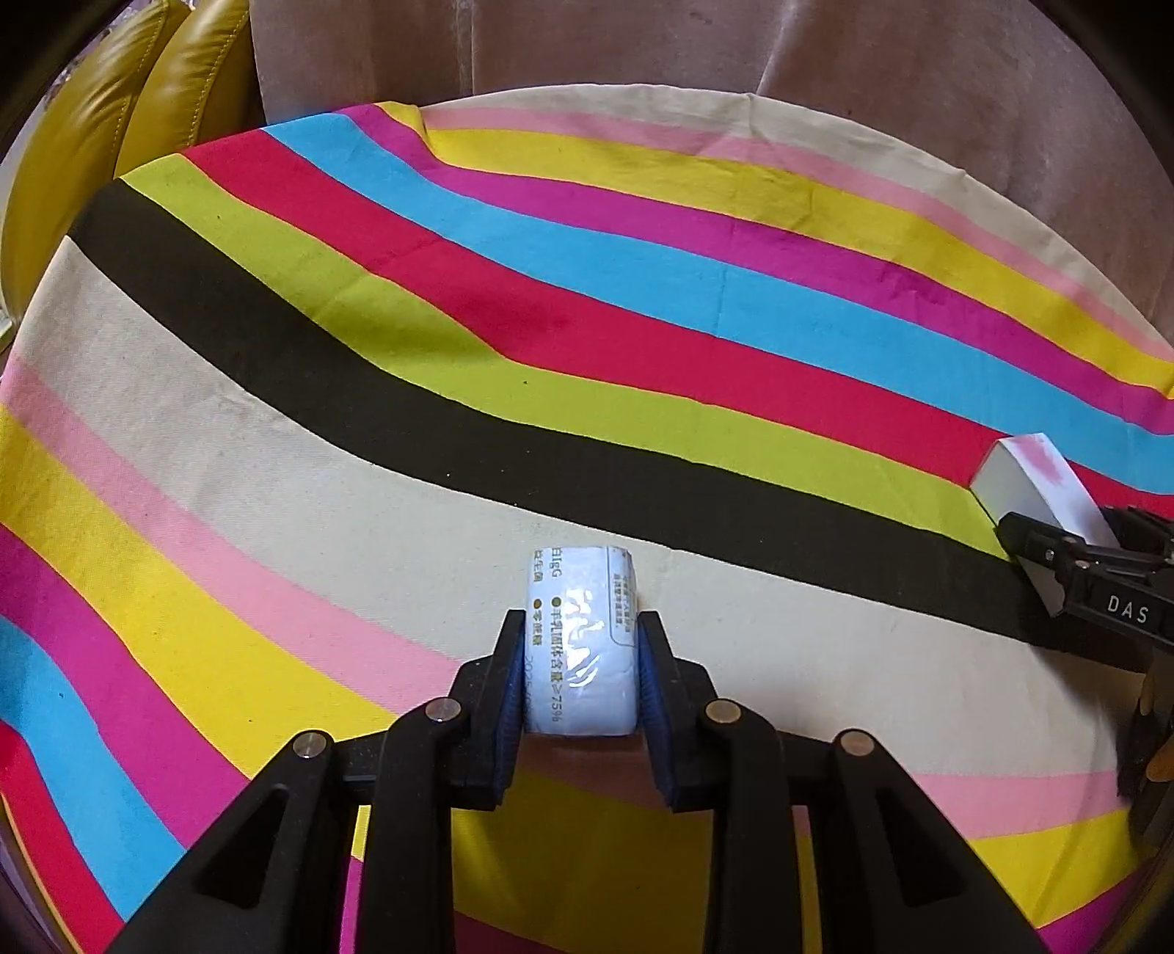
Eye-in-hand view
Of the small pale-blue packet at (580, 646) and the striped worktop at (294, 454), the lower depth value goes to the small pale-blue packet.
The breadth of the small pale-blue packet at (580, 646) is about 2.6 centimeters.
Measured point to point, the striped worktop at (294, 454) and the small pale-blue packet at (580, 646) are 15.5 centimeters apart.
